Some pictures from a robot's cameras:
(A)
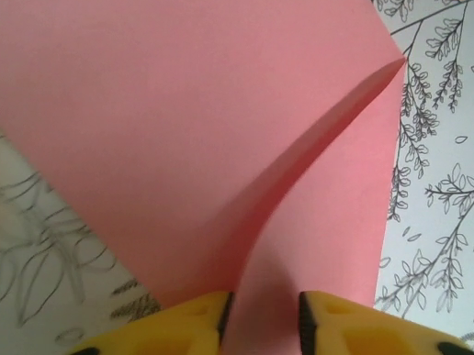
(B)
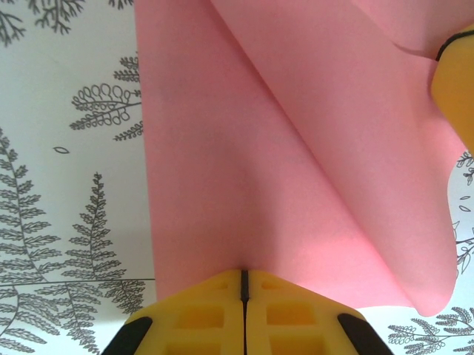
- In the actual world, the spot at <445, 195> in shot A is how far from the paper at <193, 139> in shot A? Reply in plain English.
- The real-world distance between the spot at <445, 195> in shot A and the paper at <193, 139> in shot A is approximately 8.9 cm.
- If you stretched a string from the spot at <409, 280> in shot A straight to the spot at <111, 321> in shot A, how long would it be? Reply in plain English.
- The Euclidean distance from the spot at <409, 280> in shot A to the spot at <111, 321> in shot A measures 9.3 cm.
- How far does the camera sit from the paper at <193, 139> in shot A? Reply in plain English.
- The z-distance from the camera to the paper at <193, 139> in shot A is 8.9 cm.
